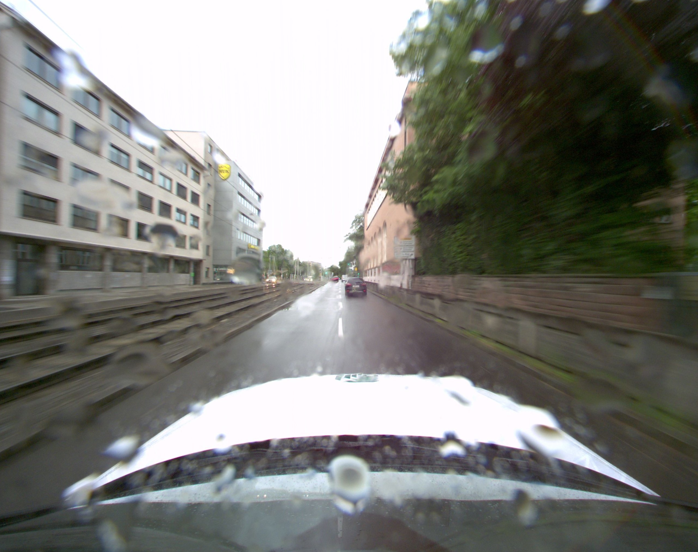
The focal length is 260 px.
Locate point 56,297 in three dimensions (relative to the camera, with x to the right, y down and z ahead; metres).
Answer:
(-19.71, 1.42, 18.07)

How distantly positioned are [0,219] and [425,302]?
79.0ft

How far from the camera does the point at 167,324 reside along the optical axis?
8.32m

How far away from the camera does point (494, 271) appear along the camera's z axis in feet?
31.6

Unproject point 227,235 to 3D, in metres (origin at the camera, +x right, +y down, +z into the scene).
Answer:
(-18.77, -6.13, 40.96)

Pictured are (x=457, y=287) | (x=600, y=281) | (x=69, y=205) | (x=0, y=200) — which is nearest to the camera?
(x=600, y=281)

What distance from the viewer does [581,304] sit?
564 cm

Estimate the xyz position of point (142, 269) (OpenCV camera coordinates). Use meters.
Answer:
(-20.35, -0.65, 26.27)

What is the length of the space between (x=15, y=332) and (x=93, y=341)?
3.01m

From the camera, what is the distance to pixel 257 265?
5372cm

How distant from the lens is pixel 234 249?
42.0 m

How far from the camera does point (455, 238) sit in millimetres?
12465

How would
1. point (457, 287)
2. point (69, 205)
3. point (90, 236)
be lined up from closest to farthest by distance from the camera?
point (457, 287)
point (69, 205)
point (90, 236)

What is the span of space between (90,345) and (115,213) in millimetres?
23831

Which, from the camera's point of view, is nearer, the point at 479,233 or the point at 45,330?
the point at 45,330

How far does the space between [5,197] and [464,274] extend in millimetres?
25806

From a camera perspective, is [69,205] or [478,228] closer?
[478,228]

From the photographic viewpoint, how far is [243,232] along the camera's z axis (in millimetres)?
46332

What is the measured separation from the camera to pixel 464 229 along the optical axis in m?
11.5

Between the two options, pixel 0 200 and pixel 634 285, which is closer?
pixel 634 285

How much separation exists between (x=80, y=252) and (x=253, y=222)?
3236 cm

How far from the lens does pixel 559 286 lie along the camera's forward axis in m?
6.19

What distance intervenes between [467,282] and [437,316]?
3293mm
